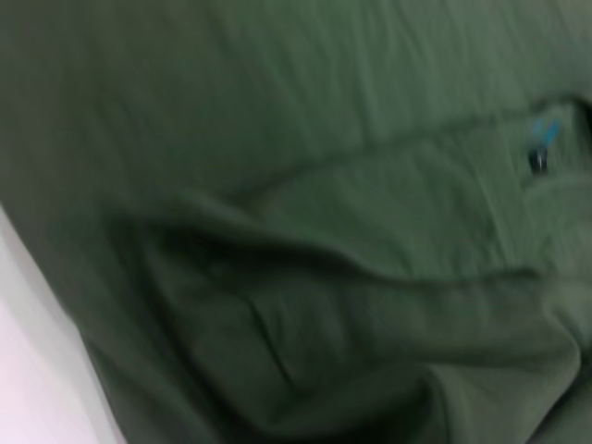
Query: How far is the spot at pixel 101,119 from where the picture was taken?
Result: 216 mm
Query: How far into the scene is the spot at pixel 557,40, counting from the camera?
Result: 408 mm
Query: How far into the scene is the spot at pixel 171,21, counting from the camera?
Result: 240 mm
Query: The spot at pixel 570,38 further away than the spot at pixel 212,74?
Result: yes
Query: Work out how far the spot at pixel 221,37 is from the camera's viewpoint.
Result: 252 mm
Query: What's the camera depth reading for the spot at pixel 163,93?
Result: 233 mm
